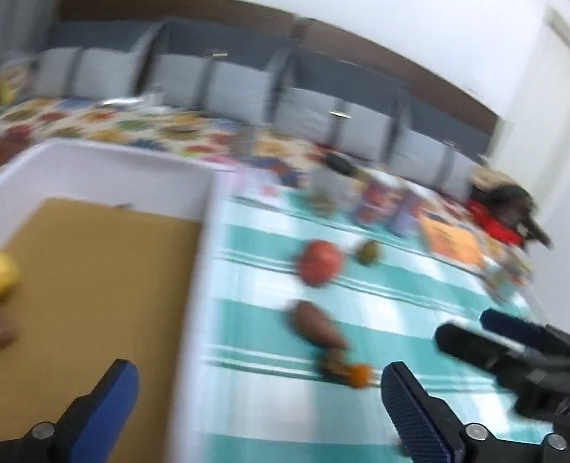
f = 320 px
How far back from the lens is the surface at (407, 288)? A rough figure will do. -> ~55 centimeters
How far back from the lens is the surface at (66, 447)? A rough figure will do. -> ~5 centimeters
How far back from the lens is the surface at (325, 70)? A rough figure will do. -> ~130 centimeters
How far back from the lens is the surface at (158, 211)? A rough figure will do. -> ~48 centimeters
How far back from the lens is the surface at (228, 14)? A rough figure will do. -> ~125 centimeters
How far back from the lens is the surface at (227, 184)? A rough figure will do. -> ~43 centimeters
